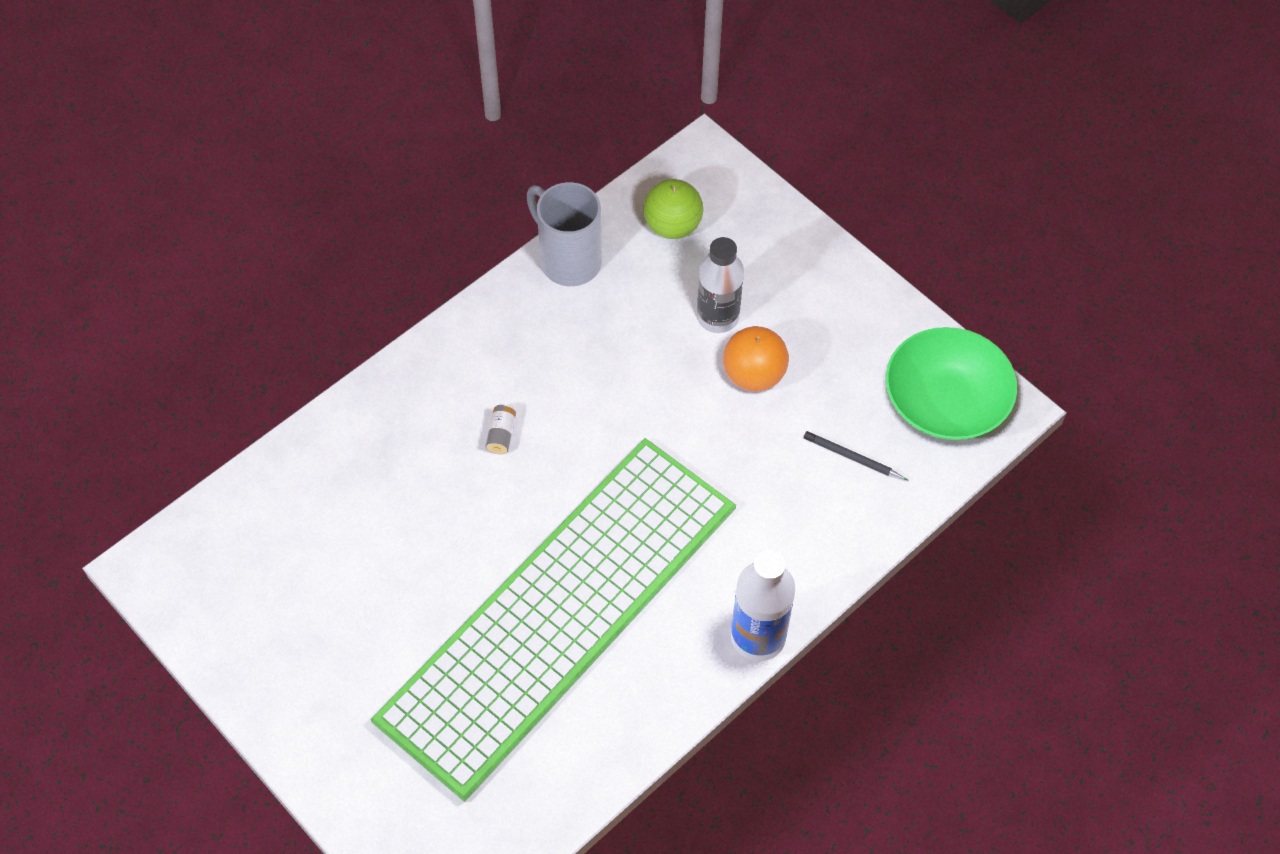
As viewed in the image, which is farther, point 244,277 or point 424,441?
point 244,277

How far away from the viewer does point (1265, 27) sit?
10.709ft

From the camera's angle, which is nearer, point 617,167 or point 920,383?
point 920,383

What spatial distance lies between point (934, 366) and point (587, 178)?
3.820 feet

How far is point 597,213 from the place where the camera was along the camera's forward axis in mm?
2044

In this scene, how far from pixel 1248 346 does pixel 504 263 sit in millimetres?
1390

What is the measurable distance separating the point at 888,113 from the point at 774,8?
1.016 ft

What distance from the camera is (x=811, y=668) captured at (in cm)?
263.5

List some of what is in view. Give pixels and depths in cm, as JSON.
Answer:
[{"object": "pen", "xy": [852, 455], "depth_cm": 199.8}, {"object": "keyboard", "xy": [552, 618], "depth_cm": 188.8}]

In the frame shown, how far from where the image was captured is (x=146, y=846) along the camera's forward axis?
2497mm

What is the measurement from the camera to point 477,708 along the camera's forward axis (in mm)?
1838

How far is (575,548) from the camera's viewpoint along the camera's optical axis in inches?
75.96

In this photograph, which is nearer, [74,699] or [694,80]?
[74,699]

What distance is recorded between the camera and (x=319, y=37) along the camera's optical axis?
3.24 metres

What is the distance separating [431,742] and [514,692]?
98 mm

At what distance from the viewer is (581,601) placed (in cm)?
190.2

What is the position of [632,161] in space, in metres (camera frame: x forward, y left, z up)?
(3.101, 0.013, 0.456)

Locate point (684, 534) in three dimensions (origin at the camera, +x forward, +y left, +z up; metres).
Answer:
(1.938, -0.048, -0.116)
